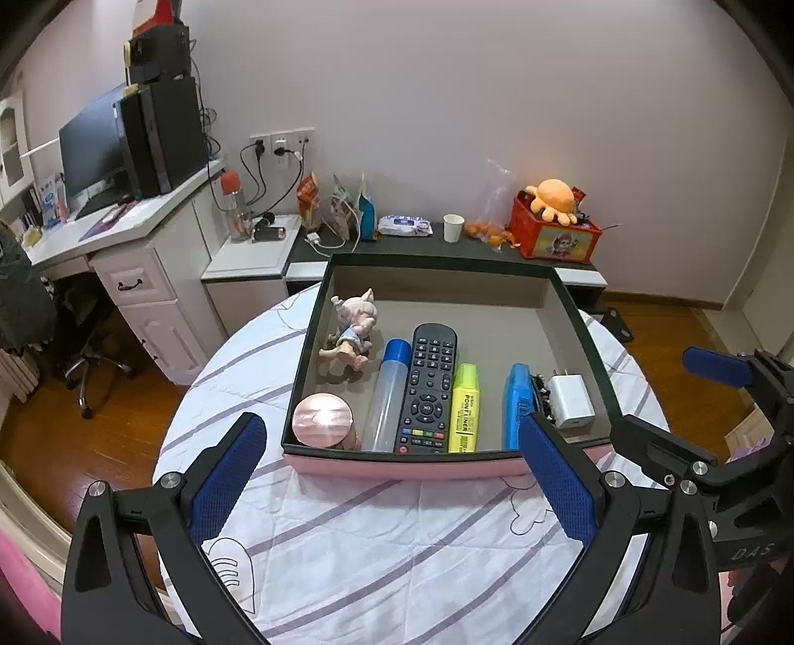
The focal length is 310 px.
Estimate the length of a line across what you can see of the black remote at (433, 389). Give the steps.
Real span ≈ 4.1 cm
Edges: (406, 387), (451, 391)
Span in the image = √((451 - 406)² + (391 - 387)²) = 45 px
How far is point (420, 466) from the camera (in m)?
0.199
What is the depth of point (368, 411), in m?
0.267
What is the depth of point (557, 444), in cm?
8.1
